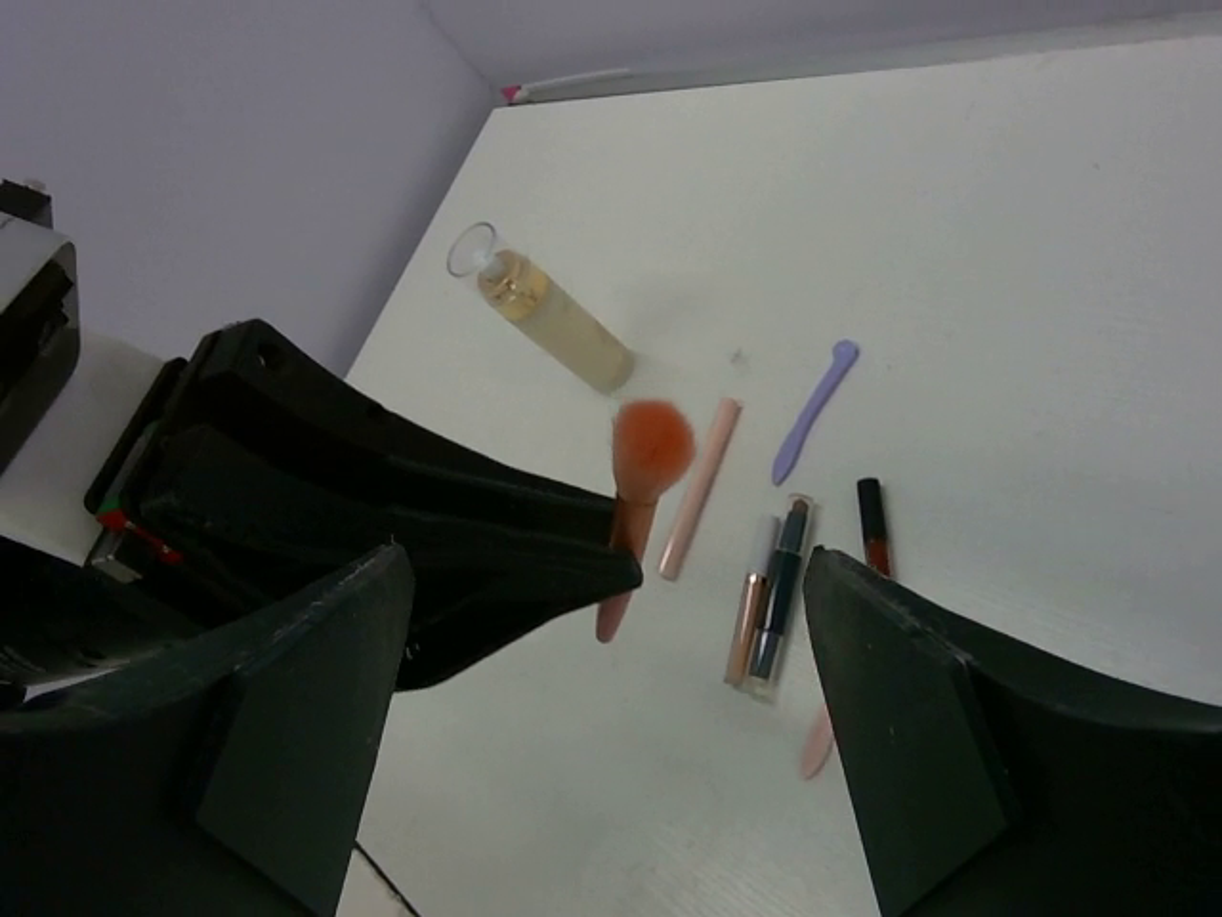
After rotating the image a quarter turn to the left, would the bottle at column 506, row 277 sit below or above the black cap at column 867, row 488?
Below
To make the black cap at column 867, row 488's bounding box enclose the bottle at column 506, row 277 as well, do you extend it on the left or right side?
Left
